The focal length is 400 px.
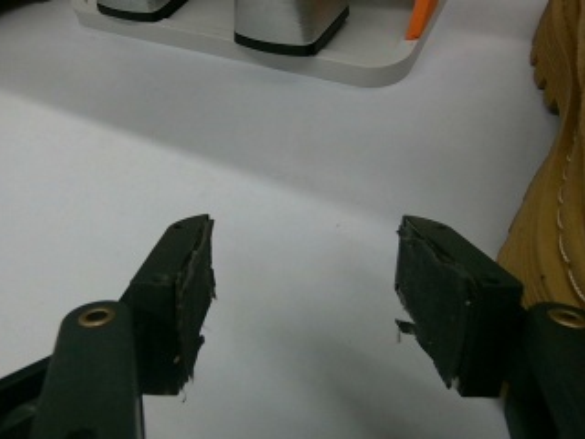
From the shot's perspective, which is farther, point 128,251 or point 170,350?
point 128,251

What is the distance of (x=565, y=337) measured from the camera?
0.209ft

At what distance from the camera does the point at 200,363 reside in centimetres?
13.1

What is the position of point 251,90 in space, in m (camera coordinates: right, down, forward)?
(-0.023, -0.070, 0.214)

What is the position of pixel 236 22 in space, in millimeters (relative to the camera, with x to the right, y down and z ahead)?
(-30, -106, 212)

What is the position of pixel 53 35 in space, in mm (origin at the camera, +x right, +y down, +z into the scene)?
(-166, -128, 265)

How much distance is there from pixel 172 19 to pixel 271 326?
0.693 feet

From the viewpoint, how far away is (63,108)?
0.710 ft

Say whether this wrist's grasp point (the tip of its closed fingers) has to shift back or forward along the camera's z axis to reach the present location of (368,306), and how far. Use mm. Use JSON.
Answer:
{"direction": "forward", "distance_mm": 27}

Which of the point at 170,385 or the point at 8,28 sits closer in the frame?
the point at 170,385

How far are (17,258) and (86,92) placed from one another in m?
0.11

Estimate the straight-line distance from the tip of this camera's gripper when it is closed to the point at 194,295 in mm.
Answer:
42

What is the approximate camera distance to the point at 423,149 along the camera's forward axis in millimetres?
181

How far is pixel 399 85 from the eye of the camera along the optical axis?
0.21 m

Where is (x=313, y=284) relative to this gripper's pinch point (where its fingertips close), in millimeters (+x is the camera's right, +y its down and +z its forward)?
(5, 17, 33)

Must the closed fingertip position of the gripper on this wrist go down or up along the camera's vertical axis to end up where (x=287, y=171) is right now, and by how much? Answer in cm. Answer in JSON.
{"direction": "up", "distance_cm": 2.8}

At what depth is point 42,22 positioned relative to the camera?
0.28 m

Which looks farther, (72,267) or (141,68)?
(141,68)

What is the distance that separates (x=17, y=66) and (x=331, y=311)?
0.840ft

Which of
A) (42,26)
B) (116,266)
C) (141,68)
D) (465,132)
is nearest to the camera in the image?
(116,266)

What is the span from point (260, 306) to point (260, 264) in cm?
1.7

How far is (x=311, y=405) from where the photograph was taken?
12.2 cm

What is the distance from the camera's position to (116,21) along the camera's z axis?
0.25 metres

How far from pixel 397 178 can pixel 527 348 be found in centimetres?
11.3

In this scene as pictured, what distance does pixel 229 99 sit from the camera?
0.21 m

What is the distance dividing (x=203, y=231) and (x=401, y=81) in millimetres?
160

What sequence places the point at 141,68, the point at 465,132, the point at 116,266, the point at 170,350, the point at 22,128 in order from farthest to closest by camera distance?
the point at 141,68 > the point at 22,128 > the point at 465,132 > the point at 116,266 > the point at 170,350
